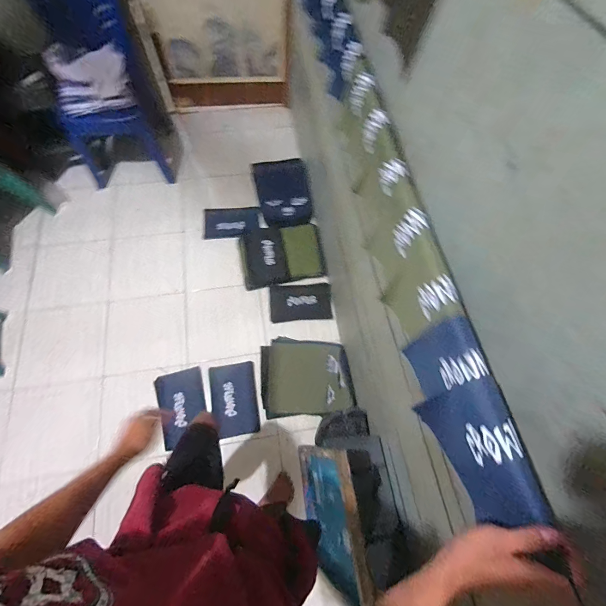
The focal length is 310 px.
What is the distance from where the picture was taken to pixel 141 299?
67.72 inches

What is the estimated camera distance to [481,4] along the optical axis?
17.31 inches

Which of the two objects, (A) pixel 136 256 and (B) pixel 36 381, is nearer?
(B) pixel 36 381

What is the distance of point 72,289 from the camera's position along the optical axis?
172.0cm

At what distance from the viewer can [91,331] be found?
5.385ft

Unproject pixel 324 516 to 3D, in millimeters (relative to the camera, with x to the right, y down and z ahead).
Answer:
(85, 847, 1240)

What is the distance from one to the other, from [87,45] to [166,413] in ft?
6.020

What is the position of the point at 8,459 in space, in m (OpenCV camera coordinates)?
(-1.316, 0.701, 1.395)

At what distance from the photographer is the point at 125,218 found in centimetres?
201.4

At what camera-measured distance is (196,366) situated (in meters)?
1.587

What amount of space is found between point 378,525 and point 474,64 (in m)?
1.322

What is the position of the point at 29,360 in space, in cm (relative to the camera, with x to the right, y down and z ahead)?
(-134.8, 28.1, 154.0)

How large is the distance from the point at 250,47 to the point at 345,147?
1671 mm

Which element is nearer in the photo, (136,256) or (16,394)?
(16,394)

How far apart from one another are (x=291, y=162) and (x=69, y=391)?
71.71 inches

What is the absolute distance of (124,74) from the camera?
161.5cm

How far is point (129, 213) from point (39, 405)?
47.20 inches

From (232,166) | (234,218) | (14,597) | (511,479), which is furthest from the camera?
(232,166)

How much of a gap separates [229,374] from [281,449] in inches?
17.01

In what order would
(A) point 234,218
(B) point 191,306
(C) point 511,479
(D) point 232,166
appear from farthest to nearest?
(D) point 232,166, (A) point 234,218, (B) point 191,306, (C) point 511,479

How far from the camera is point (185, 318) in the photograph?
1677mm

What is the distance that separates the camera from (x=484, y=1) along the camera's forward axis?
0.434 meters

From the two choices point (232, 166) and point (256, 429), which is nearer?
point (256, 429)
